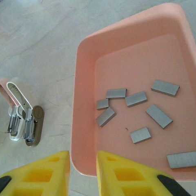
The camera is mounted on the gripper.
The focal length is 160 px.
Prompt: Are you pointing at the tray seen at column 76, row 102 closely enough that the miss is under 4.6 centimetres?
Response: Yes.

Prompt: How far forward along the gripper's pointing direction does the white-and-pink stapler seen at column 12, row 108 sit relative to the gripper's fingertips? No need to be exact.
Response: 19 centimetres.

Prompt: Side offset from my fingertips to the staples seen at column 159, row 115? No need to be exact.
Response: Right: 8 centimetres.

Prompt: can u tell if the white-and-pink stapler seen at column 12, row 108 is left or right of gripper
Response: Left.

